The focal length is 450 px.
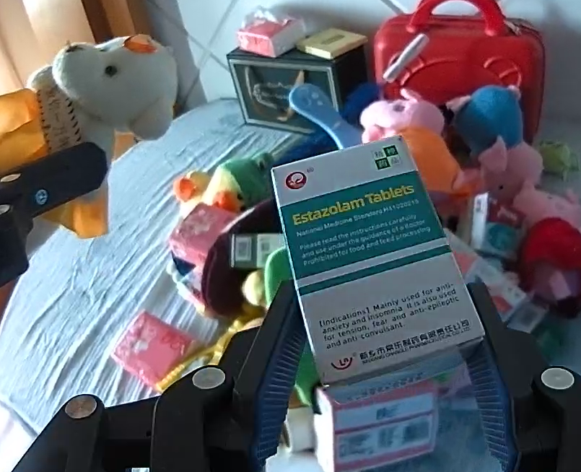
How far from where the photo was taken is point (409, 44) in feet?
2.170

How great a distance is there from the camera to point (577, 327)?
47.7 cm

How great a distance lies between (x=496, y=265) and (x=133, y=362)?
0.488 metres

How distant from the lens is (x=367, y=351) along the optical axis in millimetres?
87

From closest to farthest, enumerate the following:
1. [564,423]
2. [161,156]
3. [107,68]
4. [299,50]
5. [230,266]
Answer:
1. [564,423]
2. [107,68]
3. [230,266]
4. [299,50]
5. [161,156]

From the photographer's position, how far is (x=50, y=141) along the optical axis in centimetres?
16.6

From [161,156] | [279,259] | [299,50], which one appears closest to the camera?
[279,259]

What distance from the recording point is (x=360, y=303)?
9.3cm

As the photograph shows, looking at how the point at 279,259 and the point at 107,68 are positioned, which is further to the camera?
the point at 279,259

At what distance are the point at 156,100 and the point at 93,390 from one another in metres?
0.575

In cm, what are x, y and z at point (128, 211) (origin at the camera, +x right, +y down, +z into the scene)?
(-33.8, -4.1, 88.5)

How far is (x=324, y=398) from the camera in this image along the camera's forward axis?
1.304 ft

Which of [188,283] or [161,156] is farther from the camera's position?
[161,156]

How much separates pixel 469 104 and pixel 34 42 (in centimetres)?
159.1

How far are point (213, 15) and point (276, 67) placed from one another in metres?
0.299

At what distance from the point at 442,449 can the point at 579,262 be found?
0.272 metres

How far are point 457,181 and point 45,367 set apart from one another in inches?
27.82

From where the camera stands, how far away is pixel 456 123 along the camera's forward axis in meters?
0.639

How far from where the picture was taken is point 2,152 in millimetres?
163

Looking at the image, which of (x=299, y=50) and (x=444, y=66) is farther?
(x=299, y=50)

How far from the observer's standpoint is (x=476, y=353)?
0.088 metres

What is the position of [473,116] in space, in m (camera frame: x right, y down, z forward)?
(0.272, -0.178, 0.613)

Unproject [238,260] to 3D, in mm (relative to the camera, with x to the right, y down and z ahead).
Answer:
(-56, 26, 478)
